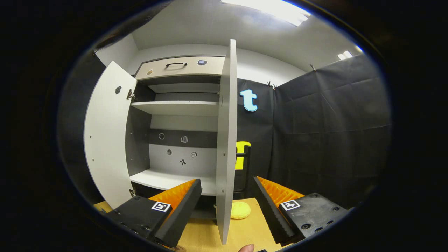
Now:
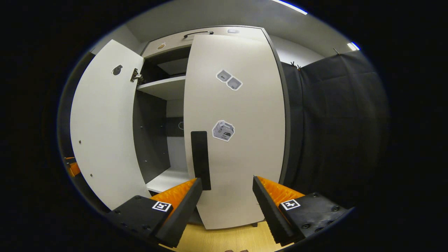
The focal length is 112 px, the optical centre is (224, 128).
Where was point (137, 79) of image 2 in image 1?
[131, 97]
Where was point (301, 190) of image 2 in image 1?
hidden
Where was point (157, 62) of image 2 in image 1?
[147, 84]
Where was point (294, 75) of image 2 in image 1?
[268, 94]
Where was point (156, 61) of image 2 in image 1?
[146, 83]
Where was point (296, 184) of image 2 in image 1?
hidden
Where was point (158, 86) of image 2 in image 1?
[146, 105]
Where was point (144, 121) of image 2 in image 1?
[133, 130]
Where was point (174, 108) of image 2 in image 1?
[157, 121]
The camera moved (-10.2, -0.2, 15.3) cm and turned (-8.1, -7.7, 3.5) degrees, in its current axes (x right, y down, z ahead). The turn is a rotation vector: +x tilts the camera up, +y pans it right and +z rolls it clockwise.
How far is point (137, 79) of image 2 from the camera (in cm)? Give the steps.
Same point in image 1: (131, 97)
Lens distortion: too large to triangulate
Depth ≈ 28.0 cm
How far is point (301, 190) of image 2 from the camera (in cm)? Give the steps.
Same point in image 1: hidden, so can't triangulate
Depth ≈ 78.3 cm
